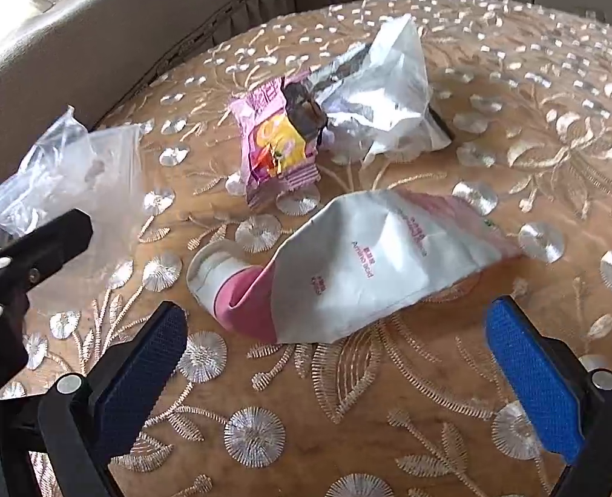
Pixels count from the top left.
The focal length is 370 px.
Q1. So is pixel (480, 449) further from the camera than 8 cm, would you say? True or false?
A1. True

